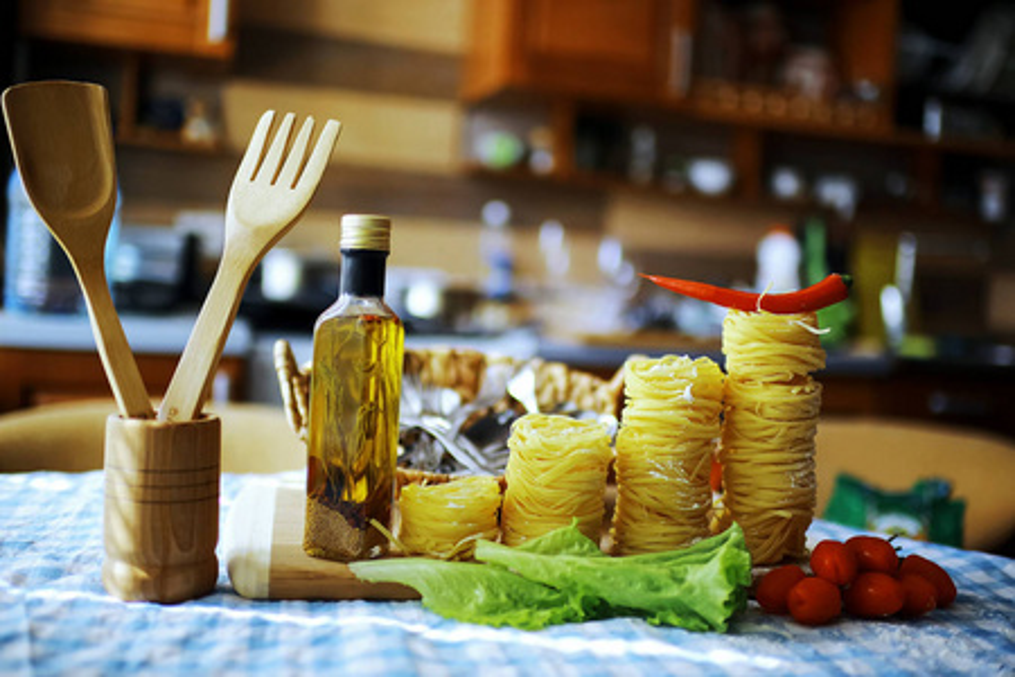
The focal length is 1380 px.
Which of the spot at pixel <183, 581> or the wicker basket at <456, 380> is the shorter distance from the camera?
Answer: The spot at pixel <183, 581>.
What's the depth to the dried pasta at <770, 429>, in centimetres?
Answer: 83.3 cm.
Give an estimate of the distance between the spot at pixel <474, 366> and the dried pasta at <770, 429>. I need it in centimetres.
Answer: 28.5 cm.
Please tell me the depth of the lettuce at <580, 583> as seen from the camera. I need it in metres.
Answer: 0.757 m.
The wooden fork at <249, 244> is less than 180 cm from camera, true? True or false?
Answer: True.
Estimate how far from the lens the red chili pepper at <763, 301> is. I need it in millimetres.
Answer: 847 mm.
